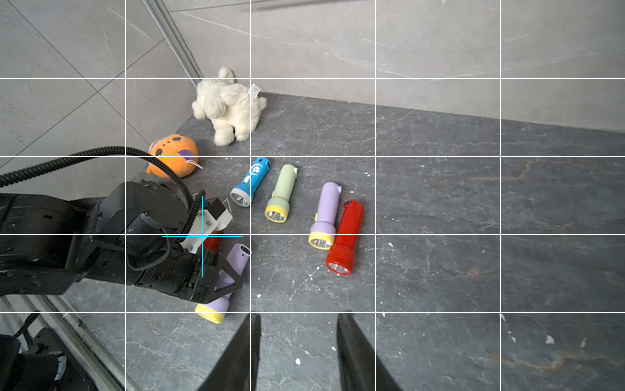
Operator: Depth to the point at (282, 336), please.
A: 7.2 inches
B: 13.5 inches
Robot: B
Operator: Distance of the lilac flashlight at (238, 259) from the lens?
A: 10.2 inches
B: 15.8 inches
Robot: B
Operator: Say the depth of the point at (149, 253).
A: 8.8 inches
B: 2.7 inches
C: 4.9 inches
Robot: A
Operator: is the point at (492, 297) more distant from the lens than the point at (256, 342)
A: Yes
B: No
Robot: A
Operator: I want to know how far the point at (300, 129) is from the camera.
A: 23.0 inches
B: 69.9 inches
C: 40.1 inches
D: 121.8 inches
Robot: A
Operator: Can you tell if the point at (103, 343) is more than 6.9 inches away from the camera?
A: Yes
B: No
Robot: A
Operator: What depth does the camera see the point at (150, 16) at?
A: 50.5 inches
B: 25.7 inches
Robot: B
